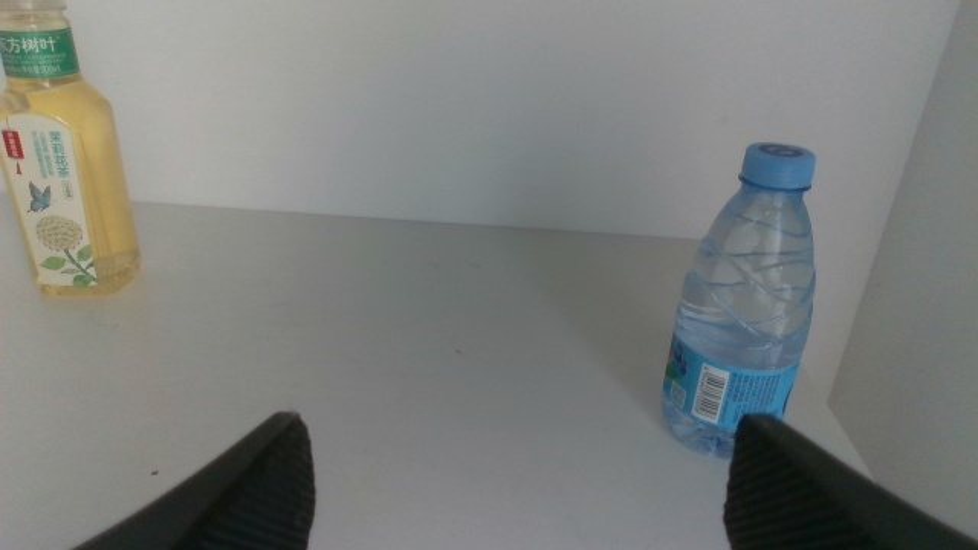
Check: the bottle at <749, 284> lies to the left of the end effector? no
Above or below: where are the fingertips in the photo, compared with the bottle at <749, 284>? below
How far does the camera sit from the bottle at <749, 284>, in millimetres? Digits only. 334
